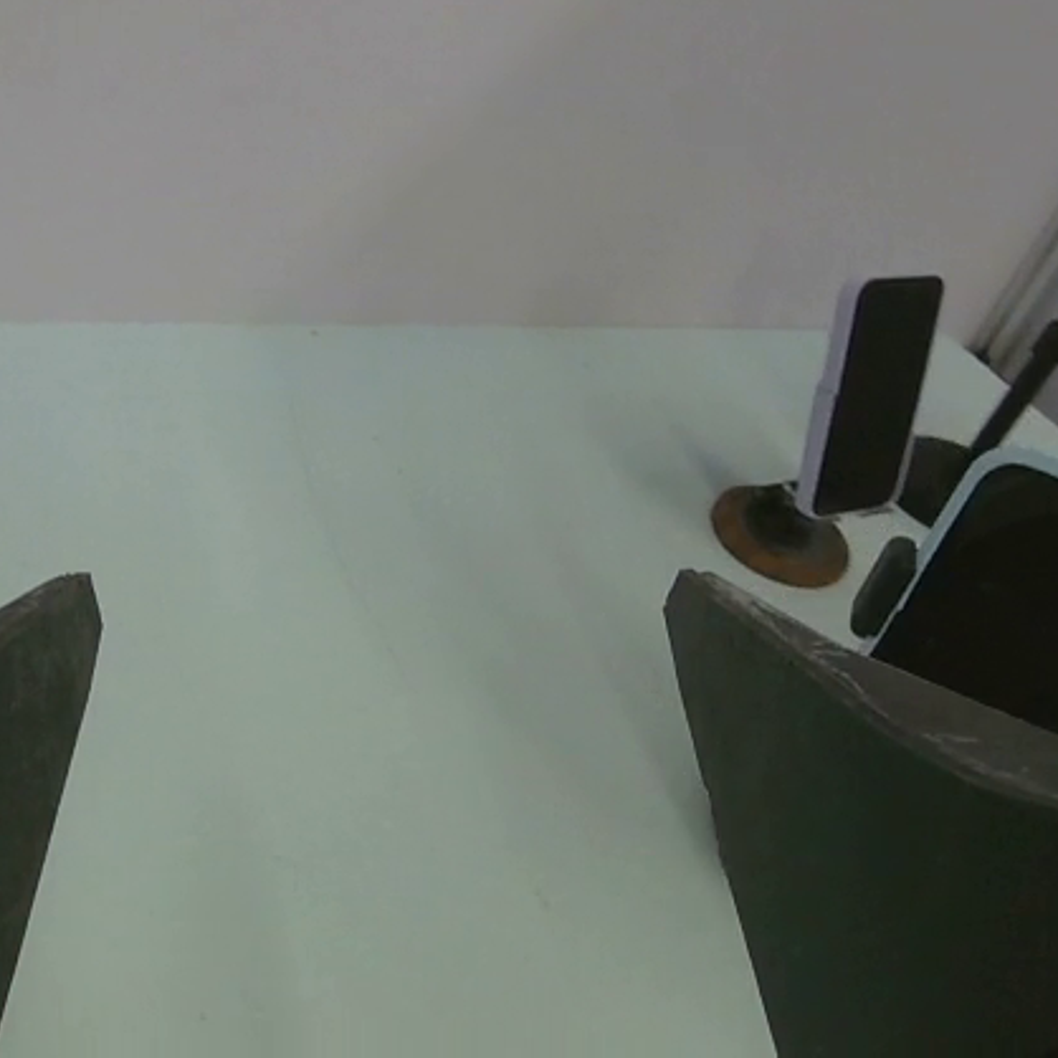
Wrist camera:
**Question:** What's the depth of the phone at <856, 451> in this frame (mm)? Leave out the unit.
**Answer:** 582

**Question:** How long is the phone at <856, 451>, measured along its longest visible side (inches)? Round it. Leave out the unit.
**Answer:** 6

